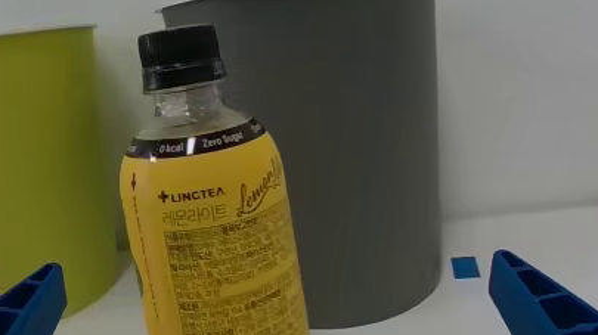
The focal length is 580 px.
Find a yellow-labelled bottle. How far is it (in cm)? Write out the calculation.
Location: (229, 326)
Endpoints: (144, 308), (301, 282)
Size in the image = sqrt((301 - 144)^2 + (308 - 282)^2) = 159 px
Actual size: about 6.0 cm
Distance from the camera = focal length * actual size / size in the image = 580 * 6.0 / 159 = 21.9 cm
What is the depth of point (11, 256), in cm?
43.3
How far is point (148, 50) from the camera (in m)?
0.208
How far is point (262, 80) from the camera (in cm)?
34.9
